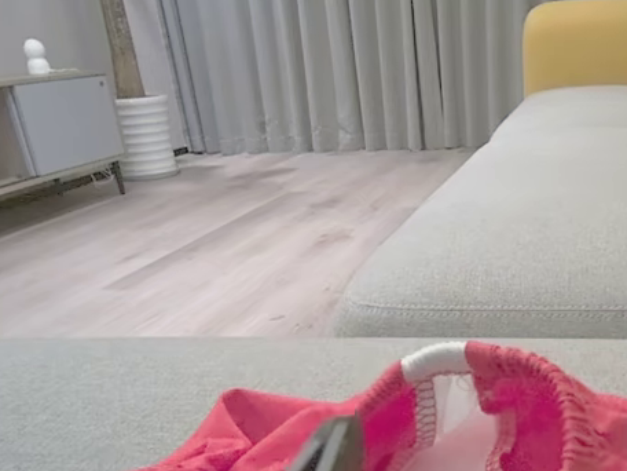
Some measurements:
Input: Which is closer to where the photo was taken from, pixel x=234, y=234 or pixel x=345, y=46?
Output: Pixel x=234, y=234
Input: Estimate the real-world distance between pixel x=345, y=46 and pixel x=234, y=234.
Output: 1.79 meters
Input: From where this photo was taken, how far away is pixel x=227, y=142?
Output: 4.17 meters
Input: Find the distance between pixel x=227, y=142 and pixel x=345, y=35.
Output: 0.89 meters
